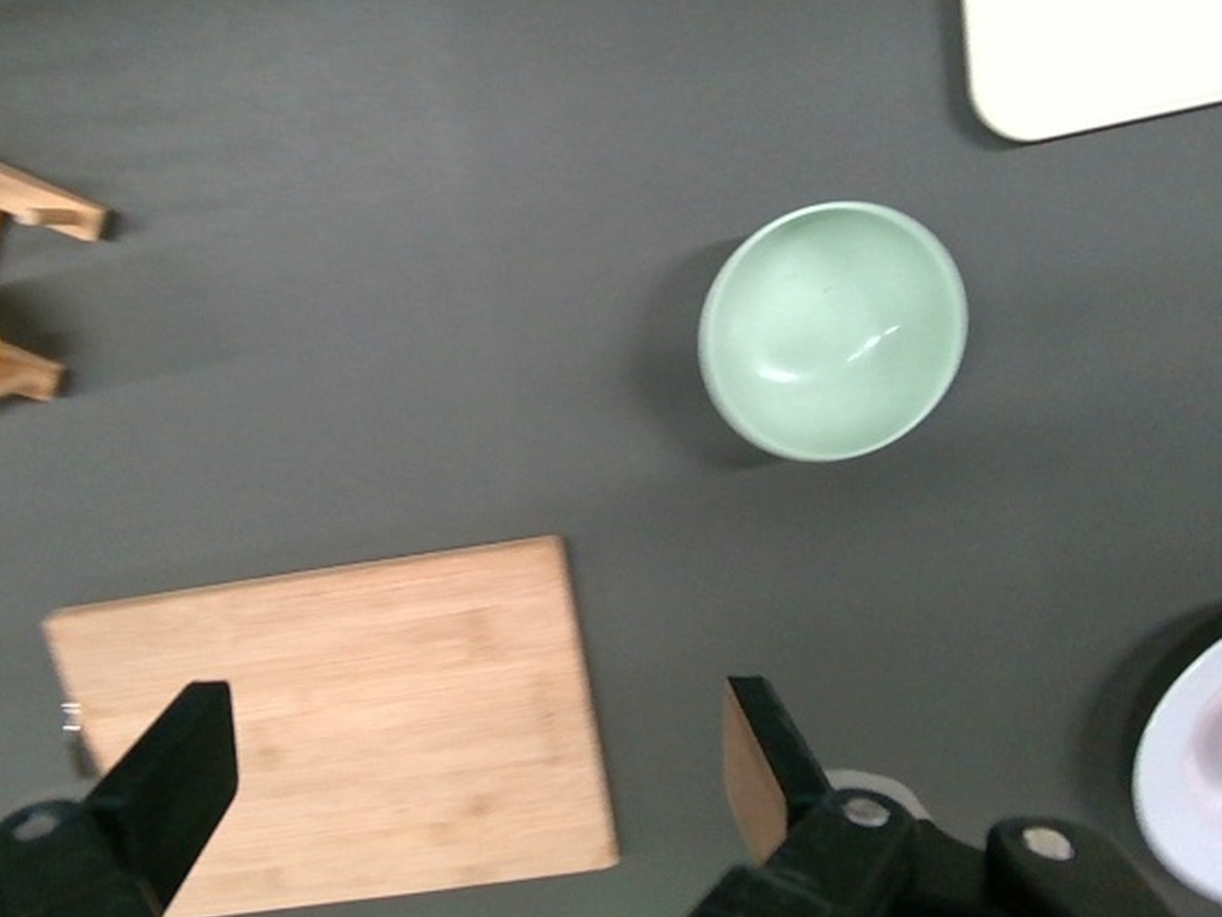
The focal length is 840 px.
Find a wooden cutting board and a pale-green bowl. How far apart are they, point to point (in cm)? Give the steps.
Wooden cutting board: at (414, 725), depth ≈ 53.9 cm
Pale-green bowl: at (835, 317), depth ≈ 47.4 cm
Gap in the image plane ≈ 35.5 cm
Depth gap = 53.9 − 47.4 = 6.5 cm
Total distance = √(gap in the image plane² + depth gap²) = √(35.5² + 6.5²) = 36.1 cm
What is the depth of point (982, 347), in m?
0.488
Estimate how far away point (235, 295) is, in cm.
49.1
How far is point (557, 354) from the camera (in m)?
0.495
